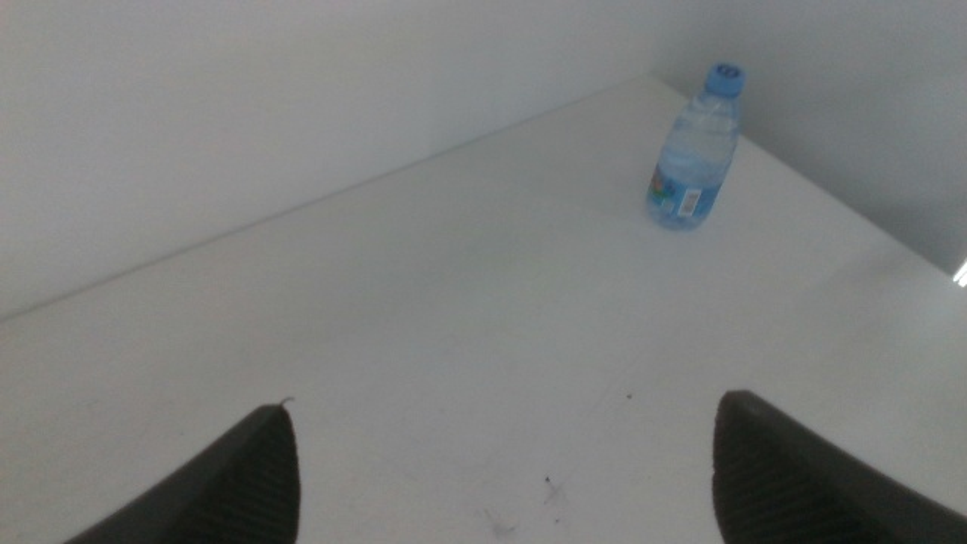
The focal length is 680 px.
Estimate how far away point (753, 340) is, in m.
0.602
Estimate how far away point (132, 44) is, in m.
0.490
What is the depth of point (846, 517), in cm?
8.1
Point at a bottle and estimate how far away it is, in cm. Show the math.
Pixel: (703, 136)
Opposite edges: (666, 225), (735, 65)
Size in pixels = sqrt((735 - 666)^2 + (225 - 65)^2) = 174 px
Real size ≈ 16.2 cm
Distance from the camera = focal length * real size / size in pixels = 680 * 16.2 / 174 = 63.3 cm
